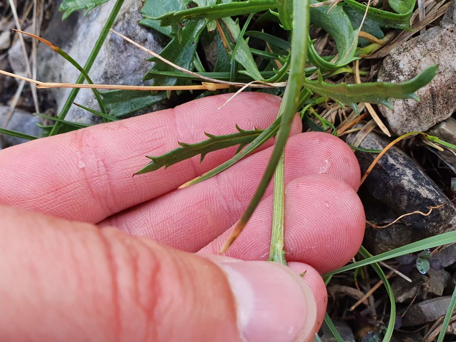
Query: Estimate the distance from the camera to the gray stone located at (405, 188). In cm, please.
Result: Estimated at 13.0 centimetres.
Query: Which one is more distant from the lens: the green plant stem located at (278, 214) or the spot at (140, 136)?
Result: The farther one is the spot at (140, 136).
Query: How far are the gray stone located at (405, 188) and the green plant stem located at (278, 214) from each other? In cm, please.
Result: Roughly 3.6 centimetres in a straight line.
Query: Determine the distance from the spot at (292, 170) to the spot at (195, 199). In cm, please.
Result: About 2.8 centimetres.
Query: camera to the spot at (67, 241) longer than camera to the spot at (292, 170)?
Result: No
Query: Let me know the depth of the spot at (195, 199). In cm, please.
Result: 14.0 centimetres, roughly.
